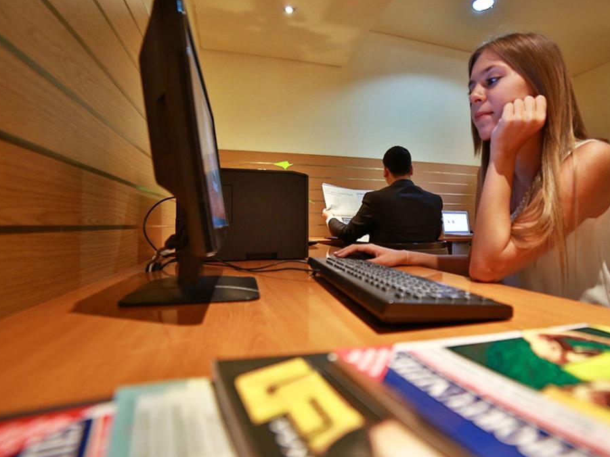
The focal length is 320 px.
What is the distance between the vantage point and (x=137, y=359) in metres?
0.32

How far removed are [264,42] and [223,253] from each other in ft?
7.04

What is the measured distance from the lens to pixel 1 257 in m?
0.46

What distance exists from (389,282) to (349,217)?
7.16ft

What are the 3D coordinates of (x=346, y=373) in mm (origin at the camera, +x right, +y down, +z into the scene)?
(33, 115, 255)

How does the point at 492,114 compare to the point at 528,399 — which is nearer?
the point at 528,399

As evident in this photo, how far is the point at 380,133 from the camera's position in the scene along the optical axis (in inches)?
121

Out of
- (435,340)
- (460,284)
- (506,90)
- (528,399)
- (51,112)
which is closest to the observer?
(528,399)

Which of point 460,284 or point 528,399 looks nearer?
point 528,399

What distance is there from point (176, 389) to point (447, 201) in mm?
3351

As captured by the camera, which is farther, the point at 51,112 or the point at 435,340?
the point at 51,112

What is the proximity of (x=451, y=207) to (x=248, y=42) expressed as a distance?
7.92 ft

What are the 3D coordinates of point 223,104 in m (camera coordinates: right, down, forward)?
(-0.70, -1.07, 2.77)

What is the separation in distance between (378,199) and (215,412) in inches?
76.8

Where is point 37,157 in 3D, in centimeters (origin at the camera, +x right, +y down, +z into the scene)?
(-44, -12, 54)

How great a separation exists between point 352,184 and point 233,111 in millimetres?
1242

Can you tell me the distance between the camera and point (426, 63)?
3.22 metres

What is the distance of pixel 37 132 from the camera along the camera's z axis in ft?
1.79

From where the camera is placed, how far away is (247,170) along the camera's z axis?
119 centimetres

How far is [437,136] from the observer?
3.24 metres

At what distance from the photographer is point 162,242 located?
146cm

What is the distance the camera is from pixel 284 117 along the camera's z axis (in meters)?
2.87

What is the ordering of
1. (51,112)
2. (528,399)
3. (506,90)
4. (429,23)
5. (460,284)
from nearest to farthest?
1. (528,399)
2. (51,112)
3. (460,284)
4. (506,90)
5. (429,23)
